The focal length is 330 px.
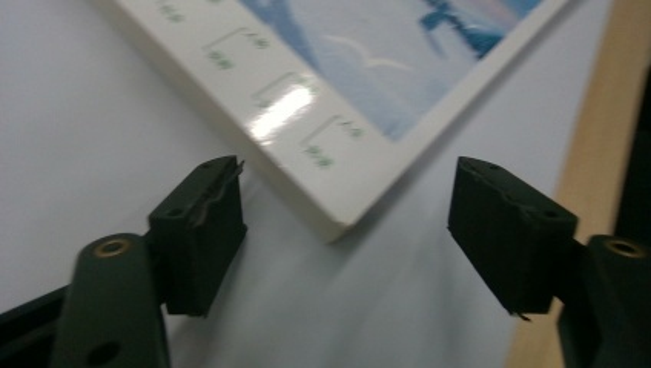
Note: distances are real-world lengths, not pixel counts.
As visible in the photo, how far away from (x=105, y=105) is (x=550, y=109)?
0.21m

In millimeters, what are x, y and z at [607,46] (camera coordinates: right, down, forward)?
(177, -86, 208)

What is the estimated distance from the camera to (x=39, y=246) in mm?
106

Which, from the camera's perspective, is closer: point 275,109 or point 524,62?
point 275,109

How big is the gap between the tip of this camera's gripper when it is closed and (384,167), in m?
0.02

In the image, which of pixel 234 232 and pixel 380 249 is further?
pixel 380 249

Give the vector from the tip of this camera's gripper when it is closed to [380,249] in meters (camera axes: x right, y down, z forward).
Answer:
(0.012, 0.024, 0.018)

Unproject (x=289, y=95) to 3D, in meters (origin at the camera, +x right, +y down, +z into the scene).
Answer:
(-0.014, -0.034, 0.129)

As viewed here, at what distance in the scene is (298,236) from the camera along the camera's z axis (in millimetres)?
125

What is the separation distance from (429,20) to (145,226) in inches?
6.20

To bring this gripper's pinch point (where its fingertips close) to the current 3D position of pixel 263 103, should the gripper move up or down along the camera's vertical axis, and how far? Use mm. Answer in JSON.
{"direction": "up", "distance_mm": 32}

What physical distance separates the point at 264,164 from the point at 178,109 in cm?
4.3

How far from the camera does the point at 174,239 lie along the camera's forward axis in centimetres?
7.0

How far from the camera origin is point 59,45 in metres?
0.13

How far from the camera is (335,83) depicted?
138 mm

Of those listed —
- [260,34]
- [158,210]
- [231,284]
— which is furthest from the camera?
[260,34]

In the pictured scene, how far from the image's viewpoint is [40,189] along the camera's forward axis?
0.366 ft

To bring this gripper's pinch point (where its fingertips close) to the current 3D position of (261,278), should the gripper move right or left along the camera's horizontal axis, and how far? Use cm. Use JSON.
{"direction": "left", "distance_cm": 3.2}

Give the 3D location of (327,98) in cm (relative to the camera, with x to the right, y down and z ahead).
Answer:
(0.1, -3.4, 13.3)

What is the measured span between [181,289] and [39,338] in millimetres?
25

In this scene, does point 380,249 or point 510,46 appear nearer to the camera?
point 380,249

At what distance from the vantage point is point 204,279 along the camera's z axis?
0.249 ft

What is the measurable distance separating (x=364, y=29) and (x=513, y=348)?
0.15 metres

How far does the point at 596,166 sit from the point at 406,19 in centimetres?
12.4

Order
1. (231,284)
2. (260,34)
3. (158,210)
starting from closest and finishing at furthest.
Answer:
(158,210) → (231,284) → (260,34)

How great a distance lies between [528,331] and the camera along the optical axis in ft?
0.43

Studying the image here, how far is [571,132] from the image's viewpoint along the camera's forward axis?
0.18 m
